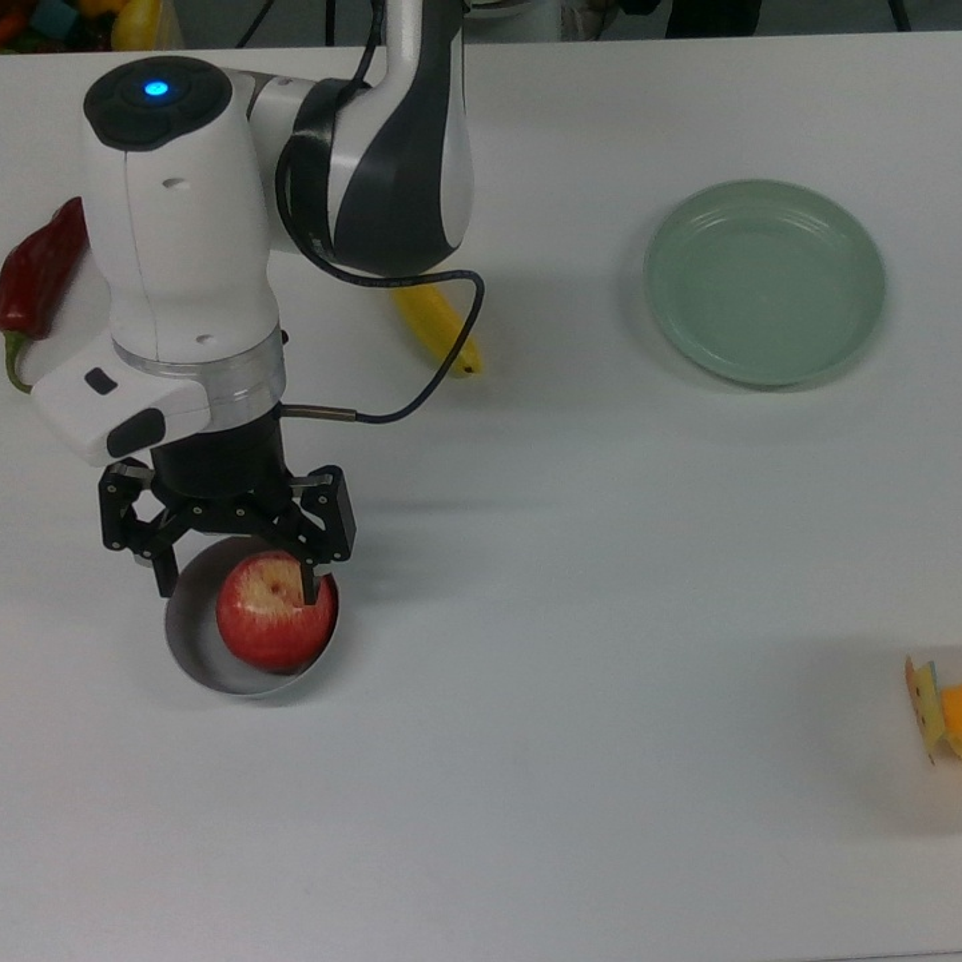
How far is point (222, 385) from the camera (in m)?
0.631
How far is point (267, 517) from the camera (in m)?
0.731
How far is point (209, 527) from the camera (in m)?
0.738
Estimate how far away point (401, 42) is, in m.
0.633
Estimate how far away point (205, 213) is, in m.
0.566
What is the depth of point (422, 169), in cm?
62.5
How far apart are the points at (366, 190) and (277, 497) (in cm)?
20.2
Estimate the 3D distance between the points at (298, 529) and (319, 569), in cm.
2.9
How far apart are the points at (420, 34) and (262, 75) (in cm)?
9.2
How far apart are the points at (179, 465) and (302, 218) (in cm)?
15.6
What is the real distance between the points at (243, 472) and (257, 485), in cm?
1.6
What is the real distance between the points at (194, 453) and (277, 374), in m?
0.064
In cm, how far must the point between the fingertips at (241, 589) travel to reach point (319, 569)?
6.4
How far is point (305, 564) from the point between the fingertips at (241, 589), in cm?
6.4
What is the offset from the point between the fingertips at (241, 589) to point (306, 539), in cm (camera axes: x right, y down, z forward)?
4.9, -3.5, -2.4
